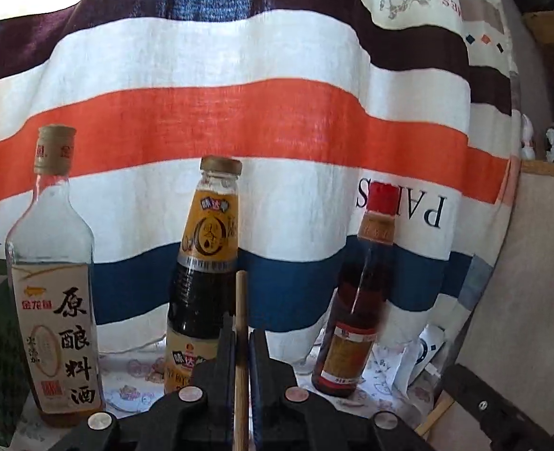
1. I'd like the distance from the camera to the point at x=277, y=121. Tell me briefly.
212 mm.
2. The point at x=225, y=152 is how far from the camera? Answer in a sentence.
It's roughly 237 mm from the lens.
3. Please tell me the depth of the point at x=352, y=100 as seen from the camera. Tell me briefly.
Roughly 231 mm.
4. I want to know how far the point at x=88, y=342 is from the camera. Tell me briefly.
175 mm from the camera.
